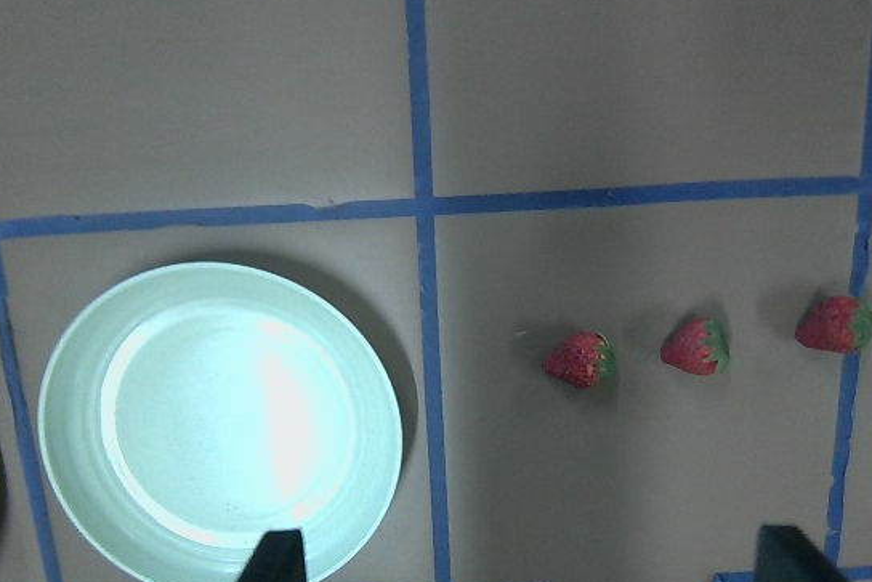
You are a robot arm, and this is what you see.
Would shoving the strawberry at column 581, row 361 rightward bring it closer to the middle of the picture?
Answer:
No
If this photo were printed on thin paper and viewed from the front, which side would the plate at column 217, row 409 be on, left or right?
Answer:
Left
Would nudging the camera leftward bring the plate at column 217, row 409 closer to the middle of the view?
Answer:
Yes
